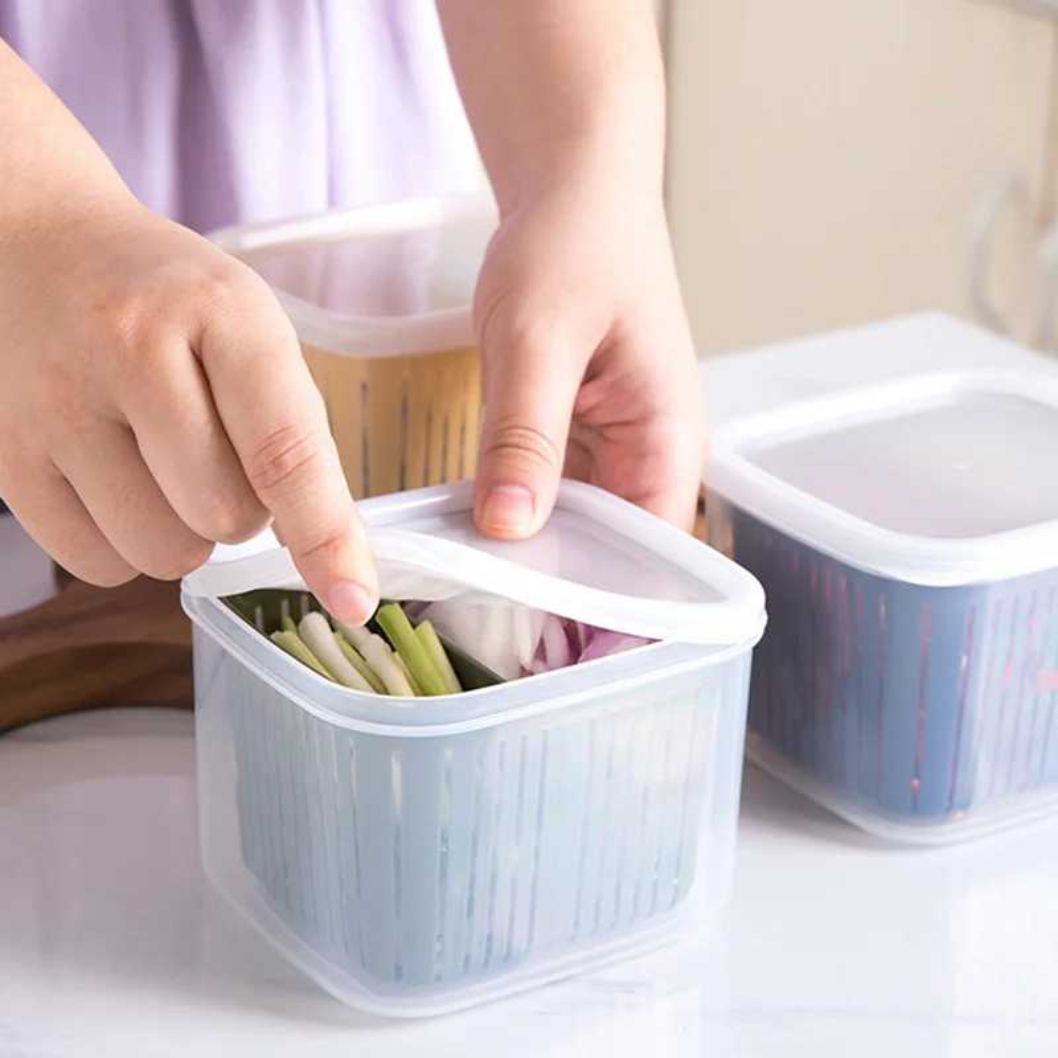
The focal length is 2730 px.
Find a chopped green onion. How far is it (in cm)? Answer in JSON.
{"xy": [410, 650], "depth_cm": 67.2}
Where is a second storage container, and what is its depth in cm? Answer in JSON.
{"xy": [385, 329], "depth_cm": 83.7}
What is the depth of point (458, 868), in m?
0.653
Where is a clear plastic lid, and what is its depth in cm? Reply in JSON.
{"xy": [533, 573], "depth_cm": 66.1}
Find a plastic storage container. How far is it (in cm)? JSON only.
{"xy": [482, 769], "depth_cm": 64.6}
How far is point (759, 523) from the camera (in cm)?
75.7
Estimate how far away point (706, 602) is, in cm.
68.3
